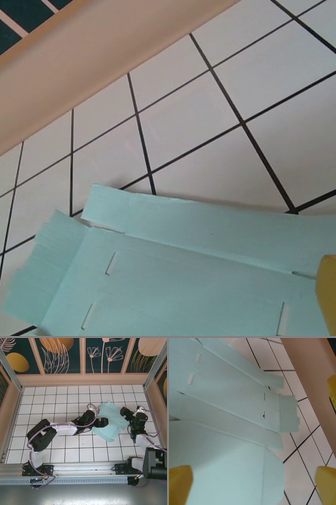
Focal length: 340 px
### how far in front of the tool tip is the paper box near [207, 272], along the approach
The paper box near [207, 272]: 10.8 cm.

### Find the left/right offset of the paper box near [207, 272] relative to the tips of the gripper.
4.0 cm right to line up with the paper box near [207, 272].

